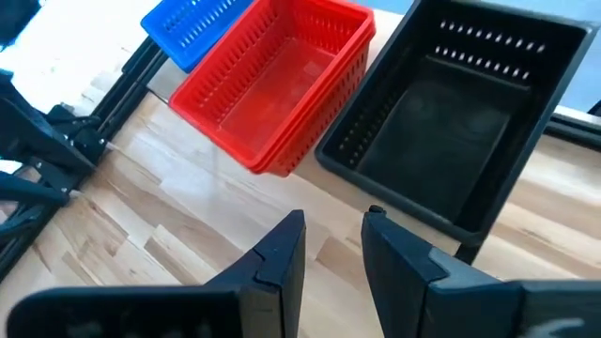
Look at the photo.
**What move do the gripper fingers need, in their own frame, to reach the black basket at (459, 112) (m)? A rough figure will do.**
0.11 m to the right; 0.01 m up; 0.15 m forward.

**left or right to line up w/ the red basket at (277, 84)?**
Left.

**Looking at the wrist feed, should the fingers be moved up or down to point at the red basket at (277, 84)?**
Up.

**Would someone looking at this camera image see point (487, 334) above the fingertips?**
No.

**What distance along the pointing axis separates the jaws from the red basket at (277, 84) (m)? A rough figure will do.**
Approximately 0.25 m.

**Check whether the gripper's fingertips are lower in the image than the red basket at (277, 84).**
Yes.

